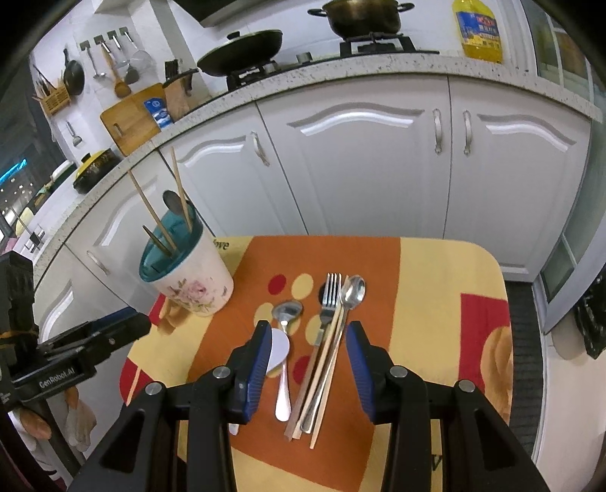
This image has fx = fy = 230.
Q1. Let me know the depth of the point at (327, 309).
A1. 28.9 centimeters.

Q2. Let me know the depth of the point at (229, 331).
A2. 31.3 centimeters.

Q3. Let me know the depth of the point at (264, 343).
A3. 10.5 centimeters.

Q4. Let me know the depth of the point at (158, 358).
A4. 31.5 centimeters.

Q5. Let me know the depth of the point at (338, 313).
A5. 27.7 centimeters.

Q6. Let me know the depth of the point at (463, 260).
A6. 26.9 centimeters.

